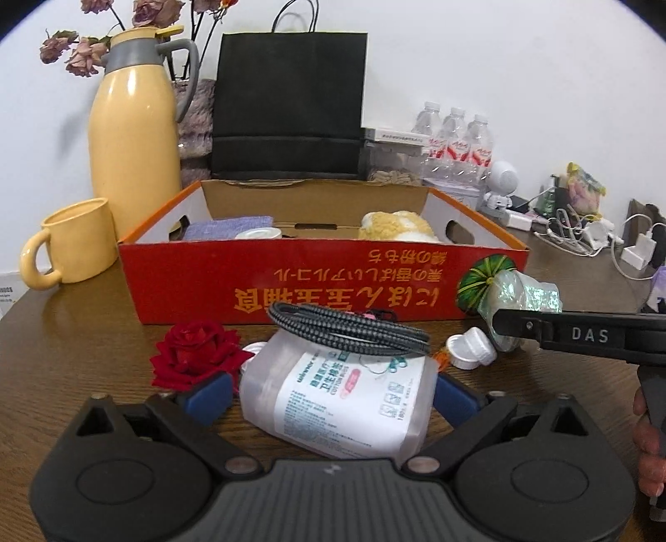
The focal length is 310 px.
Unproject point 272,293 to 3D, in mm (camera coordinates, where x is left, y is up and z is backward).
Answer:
(43, 6, -215)

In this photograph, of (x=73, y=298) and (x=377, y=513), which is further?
(x=73, y=298)

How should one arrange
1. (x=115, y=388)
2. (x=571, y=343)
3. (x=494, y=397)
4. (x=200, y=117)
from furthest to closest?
1. (x=200, y=117)
2. (x=115, y=388)
3. (x=571, y=343)
4. (x=494, y=397)

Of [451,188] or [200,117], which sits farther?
[451,188]

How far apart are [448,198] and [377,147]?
0.19m

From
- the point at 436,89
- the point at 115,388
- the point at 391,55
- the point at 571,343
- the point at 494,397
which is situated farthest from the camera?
the point at 436,89

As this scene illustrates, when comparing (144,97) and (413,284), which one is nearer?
(413,284)

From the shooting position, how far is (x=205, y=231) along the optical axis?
0.30m

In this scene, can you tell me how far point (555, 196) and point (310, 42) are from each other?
0.69m

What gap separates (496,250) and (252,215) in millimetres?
313

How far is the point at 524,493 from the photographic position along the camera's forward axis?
4.4cm

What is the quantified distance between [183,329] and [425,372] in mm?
133

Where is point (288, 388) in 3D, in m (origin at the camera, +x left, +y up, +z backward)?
(0.019, -0.037, -0.127)

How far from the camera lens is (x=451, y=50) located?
47.3 cm

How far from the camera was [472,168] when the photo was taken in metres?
0.58

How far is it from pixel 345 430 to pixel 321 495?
2.73 inches

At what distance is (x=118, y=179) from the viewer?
11.93 inches

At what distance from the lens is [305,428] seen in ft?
0.41

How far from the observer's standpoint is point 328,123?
457 millimetres

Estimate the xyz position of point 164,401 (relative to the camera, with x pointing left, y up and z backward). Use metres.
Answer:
(0.055, -0.032, -0.086)

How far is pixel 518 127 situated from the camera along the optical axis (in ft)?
1.89

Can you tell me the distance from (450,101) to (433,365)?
653 millimetres

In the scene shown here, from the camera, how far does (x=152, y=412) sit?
0.258 feet
